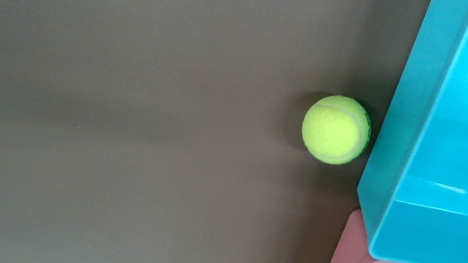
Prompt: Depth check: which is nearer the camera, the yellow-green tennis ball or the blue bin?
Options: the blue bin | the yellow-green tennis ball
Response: the yellow-green tennis ball

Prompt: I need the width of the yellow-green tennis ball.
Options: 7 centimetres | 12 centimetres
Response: 7 centimetres

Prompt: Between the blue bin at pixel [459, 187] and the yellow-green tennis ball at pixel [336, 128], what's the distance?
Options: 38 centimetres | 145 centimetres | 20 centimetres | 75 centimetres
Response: 20 centimetres

